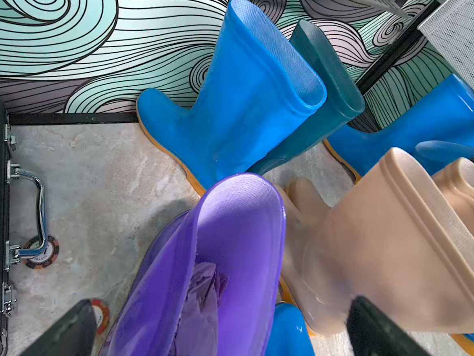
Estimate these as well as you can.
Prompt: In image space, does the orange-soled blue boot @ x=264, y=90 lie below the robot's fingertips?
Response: no

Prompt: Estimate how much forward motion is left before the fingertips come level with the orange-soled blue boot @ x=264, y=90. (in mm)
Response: 239

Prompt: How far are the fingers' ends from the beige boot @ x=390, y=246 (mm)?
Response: 262

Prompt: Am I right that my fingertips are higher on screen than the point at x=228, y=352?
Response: yes

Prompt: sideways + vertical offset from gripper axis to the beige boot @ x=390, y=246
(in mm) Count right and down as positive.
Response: [176, 123]

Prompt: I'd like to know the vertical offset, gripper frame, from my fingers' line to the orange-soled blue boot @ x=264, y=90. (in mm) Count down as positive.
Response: -8

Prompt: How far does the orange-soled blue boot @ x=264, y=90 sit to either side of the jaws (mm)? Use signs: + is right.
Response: 46

